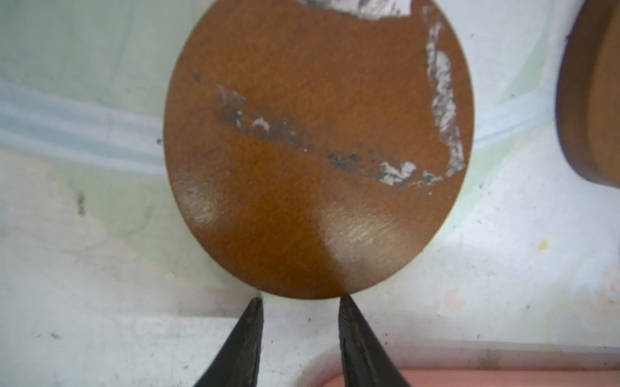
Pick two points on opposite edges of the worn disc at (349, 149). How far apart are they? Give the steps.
Physical size ~ 10.8 cm
Opposite edges: (164, 149), (471, 149)
Size in pixels = 471 - 164 = 307 px
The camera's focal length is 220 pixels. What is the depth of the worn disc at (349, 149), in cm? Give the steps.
Depth = focal length * physical size / size in pixels = 220 * 10.8 / 307 = 7.7 cm
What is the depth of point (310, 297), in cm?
8.7
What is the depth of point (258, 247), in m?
0.078
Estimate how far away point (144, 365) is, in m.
0.093
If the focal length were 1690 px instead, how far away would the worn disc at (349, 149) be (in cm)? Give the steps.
Depth = focal length * physical size / size in pixels = 1690 * 10.8 / 307 = 59.5 cm
